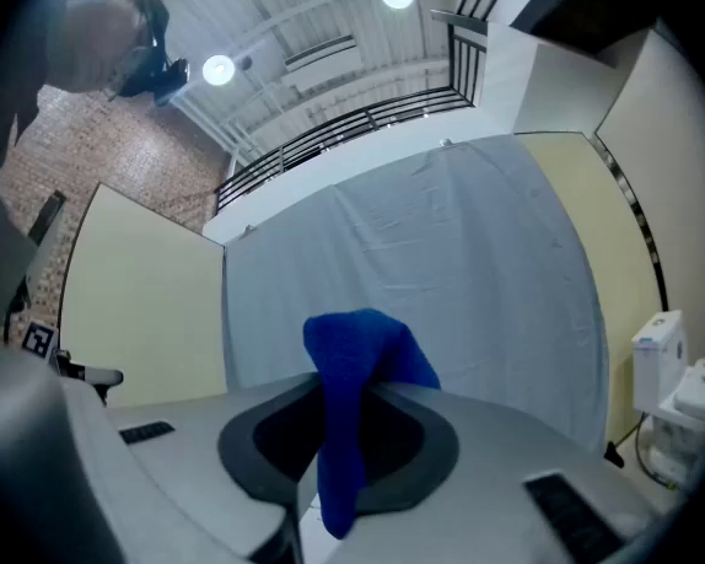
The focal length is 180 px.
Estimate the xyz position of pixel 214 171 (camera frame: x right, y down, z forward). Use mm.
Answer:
(-2841, -2312, 2936)

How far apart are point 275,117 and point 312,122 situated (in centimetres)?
84.9

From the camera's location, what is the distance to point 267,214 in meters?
2.042

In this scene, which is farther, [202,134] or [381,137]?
[202,134]

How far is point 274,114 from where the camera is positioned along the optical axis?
3.007m

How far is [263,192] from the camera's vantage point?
218.0cm

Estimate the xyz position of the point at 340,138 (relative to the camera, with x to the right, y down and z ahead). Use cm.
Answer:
(-15.9, -222.5, 244.4)

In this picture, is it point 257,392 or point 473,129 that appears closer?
point 257,392

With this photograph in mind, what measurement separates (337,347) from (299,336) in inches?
29.82

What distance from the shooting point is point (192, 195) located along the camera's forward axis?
95.04 inches

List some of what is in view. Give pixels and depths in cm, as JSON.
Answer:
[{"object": "blue cloth", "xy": [350, 401], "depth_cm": 9.0}]

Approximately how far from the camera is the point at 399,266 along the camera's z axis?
69.6cm

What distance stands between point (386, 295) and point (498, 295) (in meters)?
0.405

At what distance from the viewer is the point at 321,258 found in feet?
2.699

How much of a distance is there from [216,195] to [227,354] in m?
3.459

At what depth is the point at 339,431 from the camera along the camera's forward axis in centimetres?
9.0

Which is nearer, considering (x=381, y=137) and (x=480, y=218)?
(x=480, y=218)

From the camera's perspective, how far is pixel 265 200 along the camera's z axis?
2.115m
